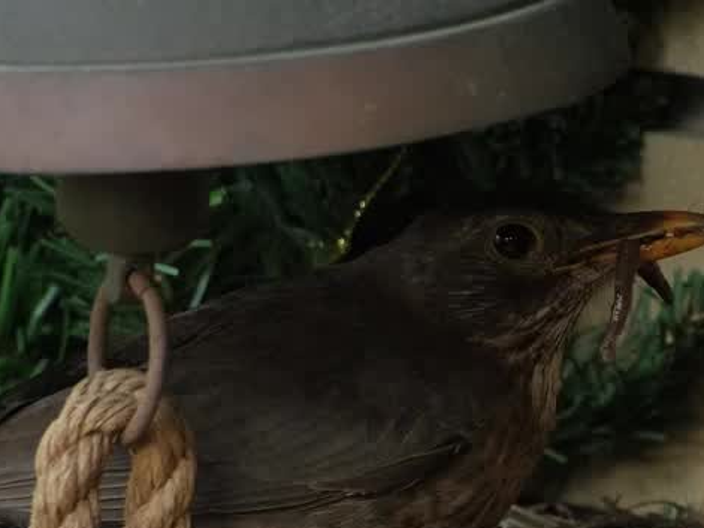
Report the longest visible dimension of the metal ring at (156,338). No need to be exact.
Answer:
approx. 3 centimeters
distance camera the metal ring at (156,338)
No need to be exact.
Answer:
approx. 44 centimeters
